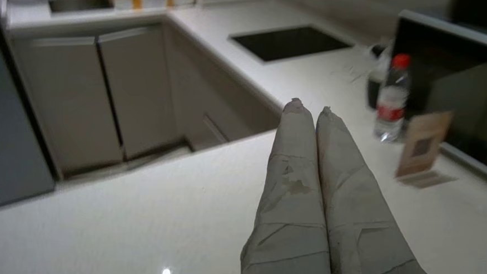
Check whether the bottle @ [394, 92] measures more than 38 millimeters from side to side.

yes

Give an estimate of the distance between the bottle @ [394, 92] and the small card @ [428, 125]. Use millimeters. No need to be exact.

around 133 millimeters

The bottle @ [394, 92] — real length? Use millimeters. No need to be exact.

around 208 millimeters

